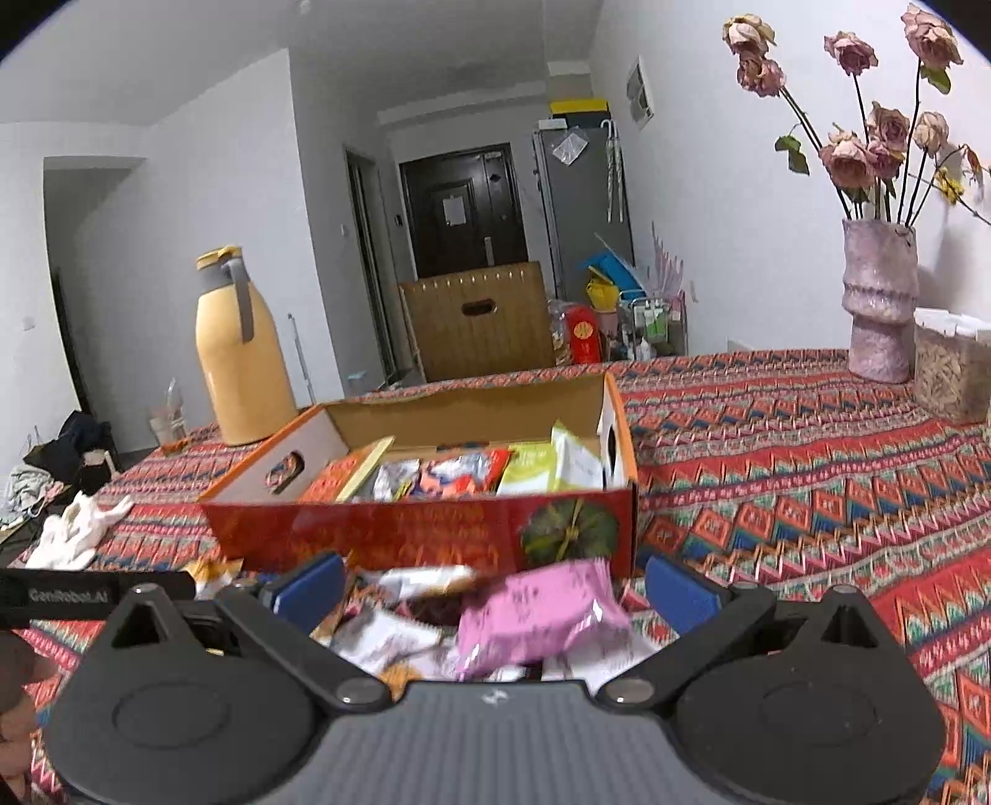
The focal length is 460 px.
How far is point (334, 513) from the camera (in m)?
0.281
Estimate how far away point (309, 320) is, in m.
2.697
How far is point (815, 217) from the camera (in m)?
0.756
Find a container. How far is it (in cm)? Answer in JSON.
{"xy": [239, 350], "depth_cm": 59.8}
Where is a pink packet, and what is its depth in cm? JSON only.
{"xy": [545, 610], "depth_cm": 21.2}
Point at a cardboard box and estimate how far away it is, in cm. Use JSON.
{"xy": [480, 322], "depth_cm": 122.1}
